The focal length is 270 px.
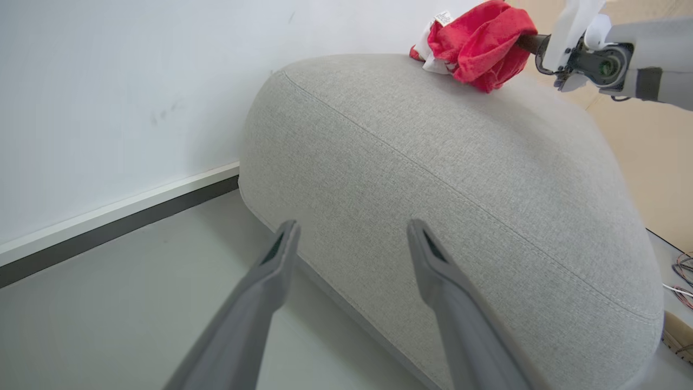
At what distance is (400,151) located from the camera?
0.282 meters

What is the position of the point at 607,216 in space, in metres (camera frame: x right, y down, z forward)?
(0.277, 0.011, 0.270)

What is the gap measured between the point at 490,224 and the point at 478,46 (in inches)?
10.12

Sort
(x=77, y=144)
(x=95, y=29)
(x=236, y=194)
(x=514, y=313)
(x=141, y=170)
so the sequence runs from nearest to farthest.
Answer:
(x=514, y=313) < (x=95, y=29) < (x=77, y=144) < (x=141, y=170) < (x=236, y=194)

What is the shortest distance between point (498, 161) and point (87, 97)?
1.606ft

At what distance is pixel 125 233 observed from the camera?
45.7cm

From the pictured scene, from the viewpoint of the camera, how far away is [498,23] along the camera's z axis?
0.332 m

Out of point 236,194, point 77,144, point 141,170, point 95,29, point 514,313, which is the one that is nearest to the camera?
point 514,313

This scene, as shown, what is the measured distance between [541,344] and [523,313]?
0.036m

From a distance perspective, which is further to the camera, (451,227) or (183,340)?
(183,340)

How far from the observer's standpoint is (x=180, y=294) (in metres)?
0.420

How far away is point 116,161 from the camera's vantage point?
0.380 m

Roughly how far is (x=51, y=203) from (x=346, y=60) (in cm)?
45.7

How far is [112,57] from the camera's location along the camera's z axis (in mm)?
304

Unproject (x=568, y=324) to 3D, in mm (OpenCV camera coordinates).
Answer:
(200, 106, 229)

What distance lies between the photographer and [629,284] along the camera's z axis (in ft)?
0.760

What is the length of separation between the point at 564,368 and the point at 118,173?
0.611 meters

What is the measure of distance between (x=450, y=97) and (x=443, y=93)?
0.011 metres

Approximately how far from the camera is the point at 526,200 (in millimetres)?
258

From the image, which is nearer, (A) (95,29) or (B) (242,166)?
(A) (95,29)

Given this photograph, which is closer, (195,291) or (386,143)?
(386,143)

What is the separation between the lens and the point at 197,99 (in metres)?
0.420

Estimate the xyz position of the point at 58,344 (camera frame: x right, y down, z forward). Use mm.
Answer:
(-380, 183, 324)
